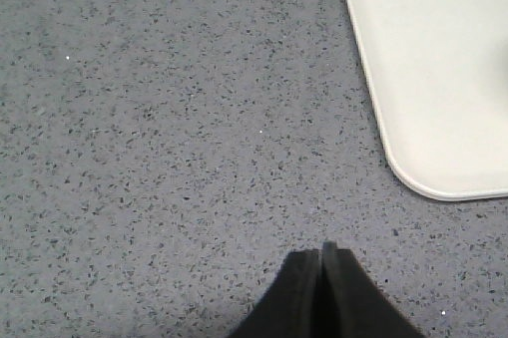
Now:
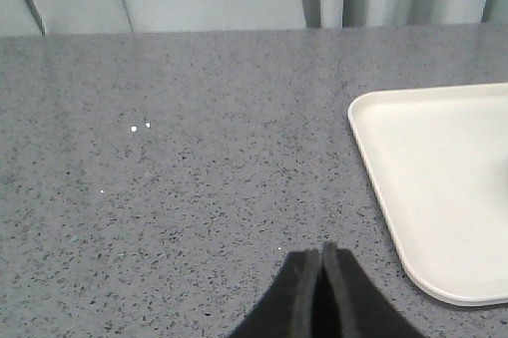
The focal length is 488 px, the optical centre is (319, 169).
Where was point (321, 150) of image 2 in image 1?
[310, 18]
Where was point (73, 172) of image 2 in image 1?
[33, 33]
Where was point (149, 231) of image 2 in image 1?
[121, 106]
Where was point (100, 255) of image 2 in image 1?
[71, 131]
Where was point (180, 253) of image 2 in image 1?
[156, 132]
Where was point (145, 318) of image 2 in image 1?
[122, 200]
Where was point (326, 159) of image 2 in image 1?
[315, 30]
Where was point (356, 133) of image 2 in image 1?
[349, 1]
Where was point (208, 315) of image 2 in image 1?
[186, 199]
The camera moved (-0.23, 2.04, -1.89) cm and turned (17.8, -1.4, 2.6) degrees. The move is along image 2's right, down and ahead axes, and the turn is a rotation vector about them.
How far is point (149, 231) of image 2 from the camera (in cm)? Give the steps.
In image 1: (121, 106)
Lens distortion: small
With the camera's turn undone = (121, 106) rotated by (-17.8, 1.4, -2.6) degrees = (134, 268)
Shift in y = 268 - 231 = 37 px
Pixels from centre = 268 - 169 = 99 px
Depth = (focal length · move down - pixels from centre · move ahead) / shift = (488 · 2.04 - 99 · (-1.89)) / 37 = (995.52 - (-187.11)) / 37 = 1182.63 / 37 = 32.0 cm
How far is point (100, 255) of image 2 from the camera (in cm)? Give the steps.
In image 1: (71, 131)
Lens distortion: small
With the camera's turn undone = (71, 131) rotated by (-17.8, 1.4, -2.6) degrees = (81, 296)
Shift in y = 296 - 255 = 41 px
Pixels from centre = 296 - 169 = 127 px
Depth = (focal length · move down - pixels from centre · move ahead) / shift = (488 · 2.04 - 127 · (-1.89)) / 41 = (995.52 - (-240.03)) / 41 = 1235.55 / 41 = 30.1 cm
